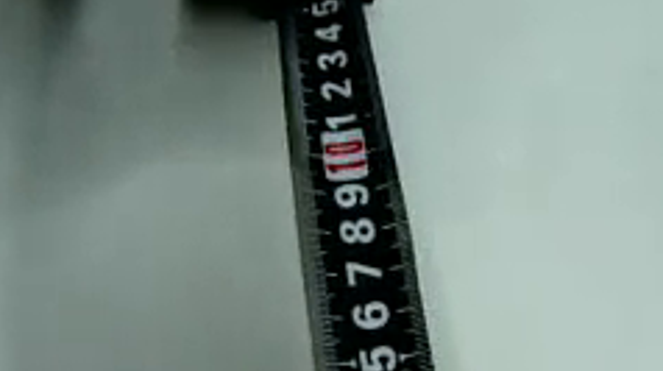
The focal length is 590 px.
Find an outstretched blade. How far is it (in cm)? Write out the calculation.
Location: (363, 283)
Endpoints: (314, 313), (418, 292)
Size in pixels = sqrt((418 - 314)^2 + (313 - 292)^2) = 106 px
True size: about 2.2 cm
Depth = focal length * true size / size in pixels = 590 * 2.2 / 106 = 12.2 cm
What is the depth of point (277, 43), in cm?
16.0
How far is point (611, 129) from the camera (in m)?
0.150
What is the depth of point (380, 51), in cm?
15.8
